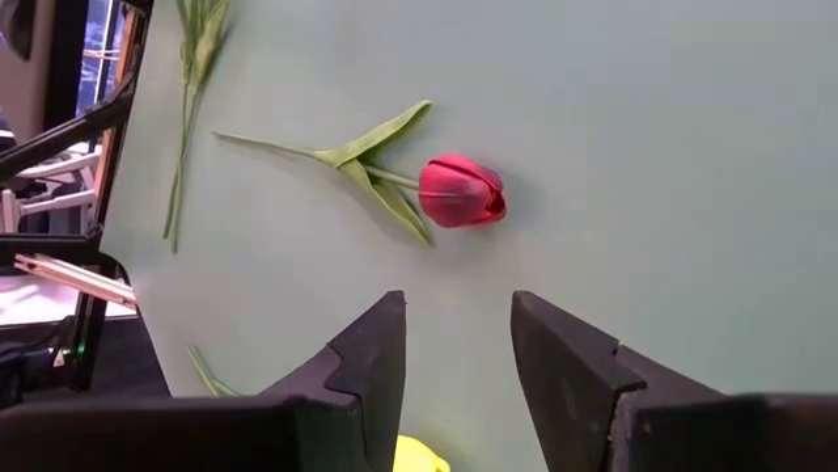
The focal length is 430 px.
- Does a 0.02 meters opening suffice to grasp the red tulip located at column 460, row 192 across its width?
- nope
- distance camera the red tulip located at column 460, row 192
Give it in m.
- around 0.187 meters
